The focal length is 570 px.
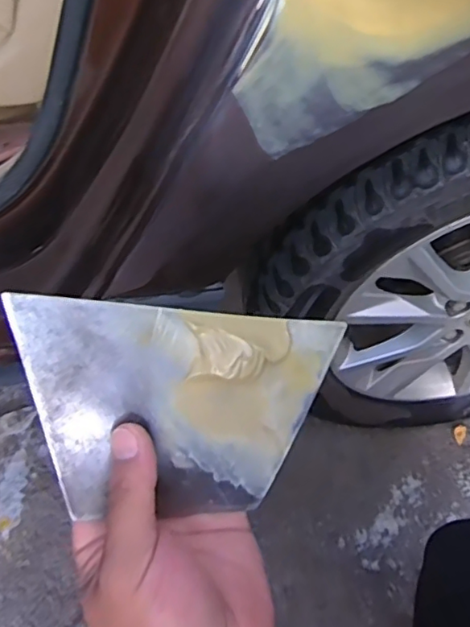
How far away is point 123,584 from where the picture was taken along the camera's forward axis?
25.5 cm

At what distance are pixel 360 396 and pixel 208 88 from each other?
57.6 centimetres

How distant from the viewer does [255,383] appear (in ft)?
1.036

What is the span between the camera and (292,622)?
79.8 cm

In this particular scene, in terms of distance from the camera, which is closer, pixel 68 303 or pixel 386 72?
pixel 68 303

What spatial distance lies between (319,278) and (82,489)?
14.44 inches

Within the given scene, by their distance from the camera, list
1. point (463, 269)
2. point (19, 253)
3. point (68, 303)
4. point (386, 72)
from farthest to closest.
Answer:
point (463, 269)
point (19, 253)
point (386, 72)
point (68, 303)

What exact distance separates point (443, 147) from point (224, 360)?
33.3cm

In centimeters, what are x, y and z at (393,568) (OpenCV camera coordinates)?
(23.0, 36.6, 84.2)

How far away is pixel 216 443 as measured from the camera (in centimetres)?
31.3

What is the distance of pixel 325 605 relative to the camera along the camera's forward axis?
31.93 inches

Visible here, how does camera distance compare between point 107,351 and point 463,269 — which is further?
point 463,269

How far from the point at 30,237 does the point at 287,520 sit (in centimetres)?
56.2

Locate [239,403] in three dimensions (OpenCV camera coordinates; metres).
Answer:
(0.003, 0.048, 0.313)

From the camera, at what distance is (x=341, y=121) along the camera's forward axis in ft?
1.301

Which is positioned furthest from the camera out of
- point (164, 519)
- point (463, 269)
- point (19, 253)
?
point (463, 269)

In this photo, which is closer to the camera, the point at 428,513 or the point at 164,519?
the point at 164,519

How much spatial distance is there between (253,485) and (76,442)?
3.97 inches

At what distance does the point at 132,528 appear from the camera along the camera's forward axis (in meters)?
0.264

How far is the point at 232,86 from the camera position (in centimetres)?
38.2

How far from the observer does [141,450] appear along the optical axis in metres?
0.280

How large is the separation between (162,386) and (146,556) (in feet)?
0.258

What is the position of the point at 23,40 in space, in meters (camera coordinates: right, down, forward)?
(-0.215, -0.278, 0.569)
